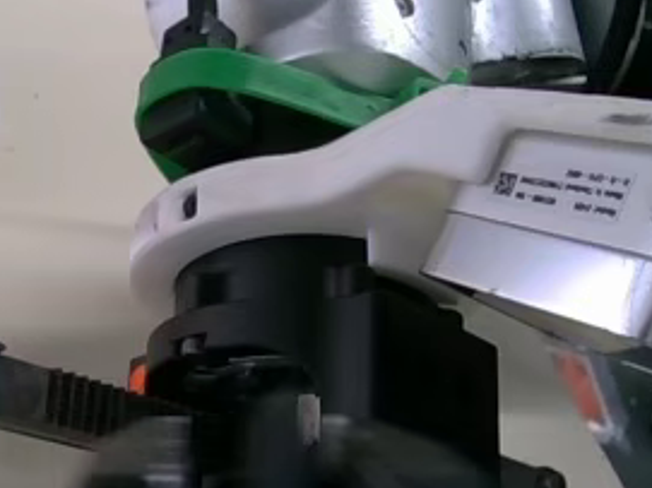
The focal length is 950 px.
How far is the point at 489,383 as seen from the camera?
0.526 ft

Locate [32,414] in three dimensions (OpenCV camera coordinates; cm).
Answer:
(-4.3, 2.5, 13.4)

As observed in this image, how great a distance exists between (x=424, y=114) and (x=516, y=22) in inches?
2.69

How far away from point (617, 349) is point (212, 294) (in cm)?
6.1

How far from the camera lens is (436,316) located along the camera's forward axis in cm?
15.3

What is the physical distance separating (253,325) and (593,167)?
0.172 feet

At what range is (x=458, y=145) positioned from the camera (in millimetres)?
135

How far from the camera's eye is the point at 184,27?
0.171 meters

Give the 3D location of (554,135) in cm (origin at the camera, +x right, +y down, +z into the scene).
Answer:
(2.8, -1.3, 12.9)

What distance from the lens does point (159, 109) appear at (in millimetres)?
165

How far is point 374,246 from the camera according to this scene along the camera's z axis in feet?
0.479

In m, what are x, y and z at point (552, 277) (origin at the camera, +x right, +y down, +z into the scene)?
(0.028, 0.005, 0.124)

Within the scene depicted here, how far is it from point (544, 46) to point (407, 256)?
0.075 m

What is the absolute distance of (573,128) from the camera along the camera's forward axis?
0.128 meters

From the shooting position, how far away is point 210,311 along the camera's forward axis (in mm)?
151

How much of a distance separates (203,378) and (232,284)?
0.63 inches

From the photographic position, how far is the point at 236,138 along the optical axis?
0.163 meters

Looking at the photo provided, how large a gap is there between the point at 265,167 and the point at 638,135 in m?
0.055
